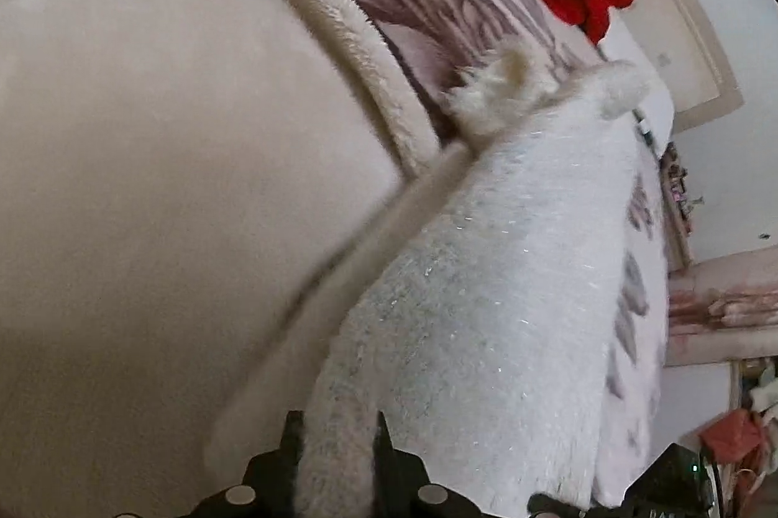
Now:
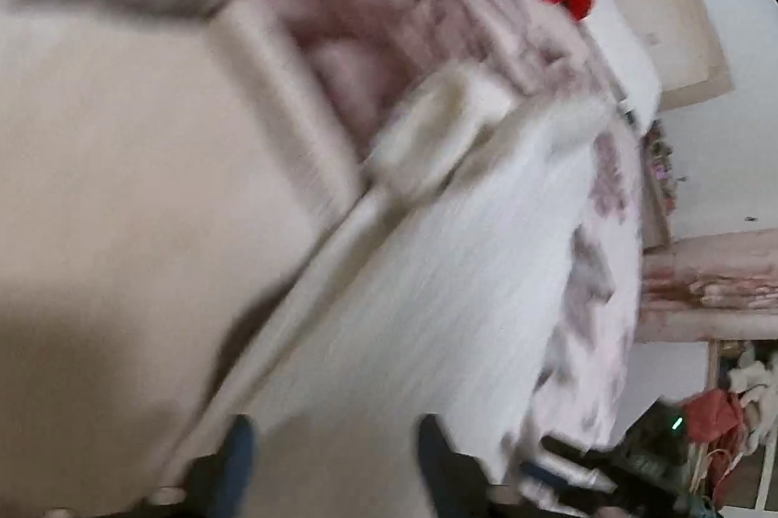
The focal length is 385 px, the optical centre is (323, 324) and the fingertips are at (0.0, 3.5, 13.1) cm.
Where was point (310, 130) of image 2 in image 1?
[388, 83]
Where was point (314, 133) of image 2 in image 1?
[391, 86]
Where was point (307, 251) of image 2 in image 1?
[388, 195]
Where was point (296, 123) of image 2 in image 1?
[374, 76]
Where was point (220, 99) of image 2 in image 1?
[294, 50]
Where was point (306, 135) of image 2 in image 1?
[384, 87]
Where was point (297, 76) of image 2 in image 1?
[370, 37]
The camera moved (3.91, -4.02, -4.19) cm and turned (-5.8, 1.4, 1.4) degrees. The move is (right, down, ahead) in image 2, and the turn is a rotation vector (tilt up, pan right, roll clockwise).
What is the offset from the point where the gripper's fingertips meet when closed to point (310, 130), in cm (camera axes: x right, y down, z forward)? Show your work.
Match in image 1: (388, 83)
Lens distortion: too large to triangulate
Depth by eye: about 22.9 cm
Right of the camera: about -0.8 cm
Down from the camera: about -12.7 cm
From the fingertips = (right, down, depth) - fingertips = (-0.8, -12.7, 22.9) - (0.0, 3.5, 13.1) = (-0.8, -16.2, 9.8) cm
Would the fingertips close on that exact spot? no
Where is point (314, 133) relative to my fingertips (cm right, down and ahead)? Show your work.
Match in image 1: (391, 86)
Lens distortion: too large to triangulate
Depth by eye: about 23.0 cm
Right of the camera: about -0.6 cm
Down from the camera: about -12.5 cm
From the fingertips = (right, down, depth) - fingertips = (-0.6, -12.5, 23.0) - (0.0, 3.5, 13.1) = (-0.6, -16.0, 9.9) cm
Would the fingertips close on that exact spot? no
